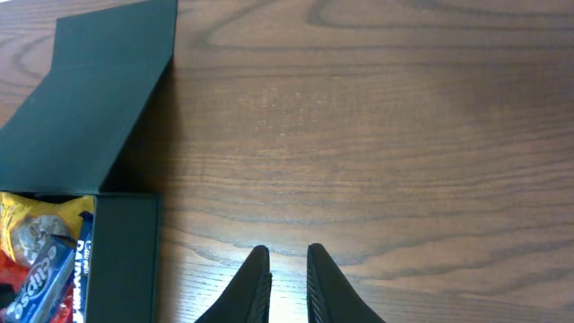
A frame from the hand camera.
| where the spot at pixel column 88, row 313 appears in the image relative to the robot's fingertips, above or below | Below. |
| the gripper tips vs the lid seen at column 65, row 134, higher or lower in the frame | Lower. |
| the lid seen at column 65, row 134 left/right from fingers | 9 inches to the left. |
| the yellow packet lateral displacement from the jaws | 10 inches to the left. |
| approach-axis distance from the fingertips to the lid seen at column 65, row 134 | 9 inches. |
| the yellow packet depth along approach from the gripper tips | 7 inches. |
